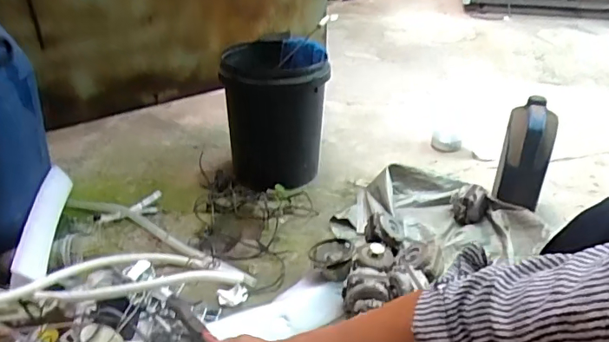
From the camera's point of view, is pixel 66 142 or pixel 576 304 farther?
pixel 66 142

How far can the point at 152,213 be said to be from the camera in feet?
3.966

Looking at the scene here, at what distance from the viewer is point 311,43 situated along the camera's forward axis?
1.349 metres

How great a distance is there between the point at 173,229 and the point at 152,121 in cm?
58.5

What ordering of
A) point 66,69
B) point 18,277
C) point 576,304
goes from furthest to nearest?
point 66,69
point 18,277
point 576,304

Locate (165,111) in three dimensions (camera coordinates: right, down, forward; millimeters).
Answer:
(-462, -197, 1612)

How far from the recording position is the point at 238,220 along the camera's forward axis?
1169mm

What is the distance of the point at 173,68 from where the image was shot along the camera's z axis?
4.844 ft

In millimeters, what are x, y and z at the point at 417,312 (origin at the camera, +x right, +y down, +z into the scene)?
(83, 104, 356)

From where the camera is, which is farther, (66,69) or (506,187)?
(66,69)

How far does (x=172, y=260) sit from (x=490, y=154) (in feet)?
4.937

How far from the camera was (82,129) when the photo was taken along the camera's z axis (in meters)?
1.437

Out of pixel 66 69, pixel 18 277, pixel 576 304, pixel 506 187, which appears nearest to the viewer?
pixel 576 304

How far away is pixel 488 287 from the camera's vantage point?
31.7 centimetres

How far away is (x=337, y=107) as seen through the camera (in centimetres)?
175.6

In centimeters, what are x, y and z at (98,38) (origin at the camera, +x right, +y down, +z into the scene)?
(-56.8, -36.4, 134.0)

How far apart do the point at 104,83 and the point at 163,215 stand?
48.7cm

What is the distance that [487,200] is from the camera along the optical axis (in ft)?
3.721

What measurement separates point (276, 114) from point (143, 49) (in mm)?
446

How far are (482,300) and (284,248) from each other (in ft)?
2.567

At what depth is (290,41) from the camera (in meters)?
1.402

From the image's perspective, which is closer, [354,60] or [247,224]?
[247,224]

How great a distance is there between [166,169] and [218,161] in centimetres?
15.1
